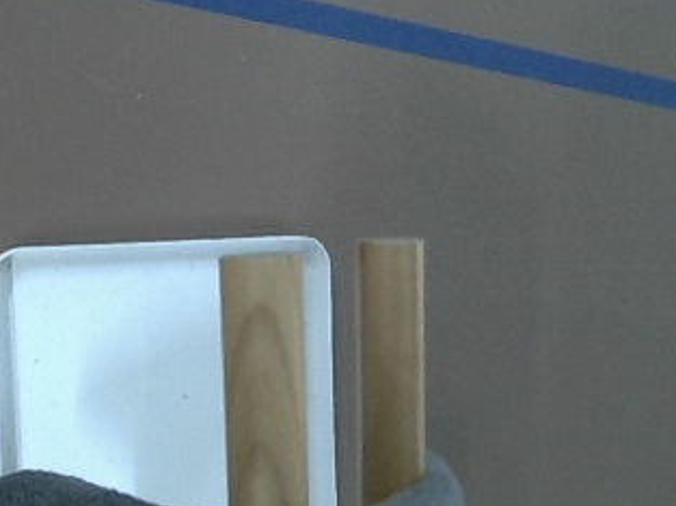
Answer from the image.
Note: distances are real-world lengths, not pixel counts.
> Let me check the distance from the spot at pixel [31, 450] to the spot at pixel [482, 370]. Tell me briefly.
About 15.4 centimetres.
> Taking 23 centimetres as the threshold, is the spot at pixel [31, 450] beyond it from the camera?
Yep
> Find the distance between the spot at pixel [176, 171] and the camera. Tell me briefly.
It's 30.3 centimetres away.
> Need depth of the spot at pixel [482, 370] from the camera. Tell me briefly.
The depth is 35.0 centimetres.
> What distance separates the spot at pixel [245, 392] from the spot at pixel [35, 135]? Tell me briefly.
It's about 14.4 centimetres.
> What's the depth to the spot at pixel [35, 135]? Tell me briefly.
That's 28.5 centimetres.
> Give me the direct distance from the spot at pixel [176, 171] to the spot at pixel [353, 225]. Tell me briefly.
My estimate is 6.2 centimetres.
